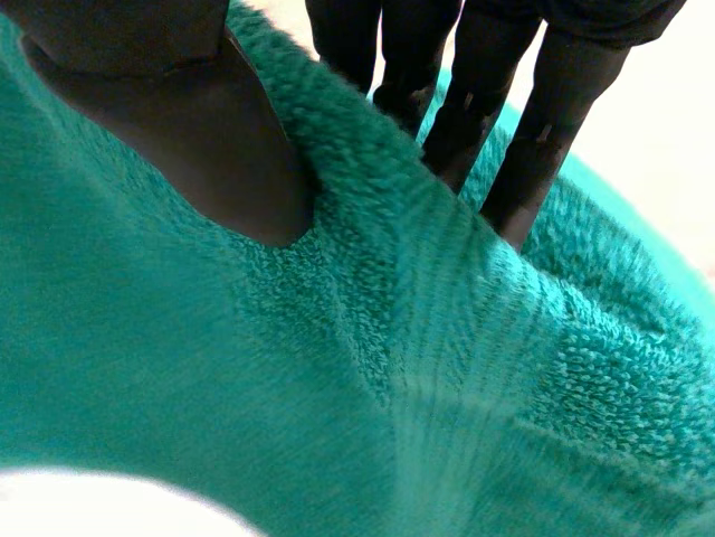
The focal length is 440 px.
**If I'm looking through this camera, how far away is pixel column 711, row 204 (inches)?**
About 21.2 inches.

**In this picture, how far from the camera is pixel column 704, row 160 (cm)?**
About 54.3 centimetres.

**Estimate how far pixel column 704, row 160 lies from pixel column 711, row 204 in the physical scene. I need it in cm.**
About 5.5 centimetres.

